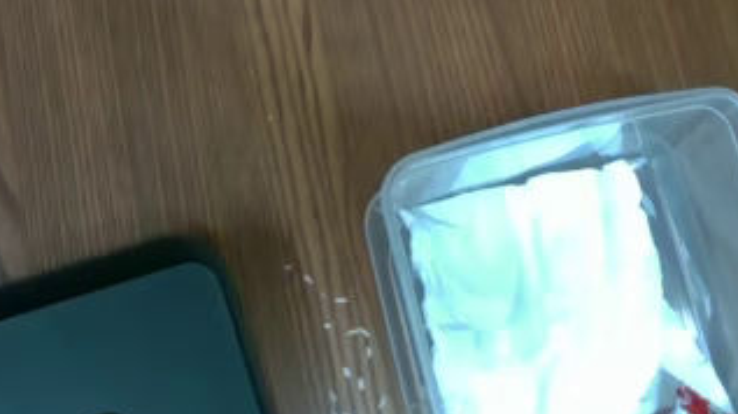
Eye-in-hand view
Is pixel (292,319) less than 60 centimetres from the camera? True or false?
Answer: True
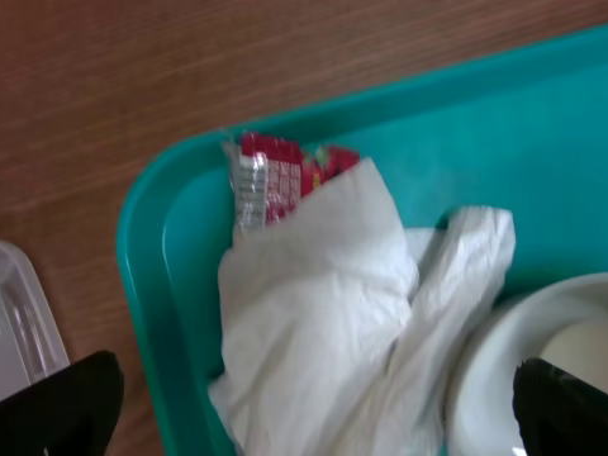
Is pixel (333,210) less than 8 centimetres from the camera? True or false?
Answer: False
